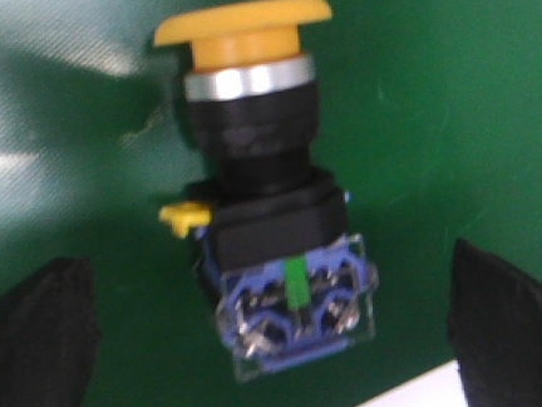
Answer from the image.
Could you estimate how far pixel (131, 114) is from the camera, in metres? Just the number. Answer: 0.144
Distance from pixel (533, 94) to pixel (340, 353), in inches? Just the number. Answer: 3.5
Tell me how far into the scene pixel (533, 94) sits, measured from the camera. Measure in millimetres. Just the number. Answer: 170
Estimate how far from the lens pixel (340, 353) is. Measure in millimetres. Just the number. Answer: 170
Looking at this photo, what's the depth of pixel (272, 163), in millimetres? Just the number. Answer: 118
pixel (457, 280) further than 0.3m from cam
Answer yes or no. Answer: No
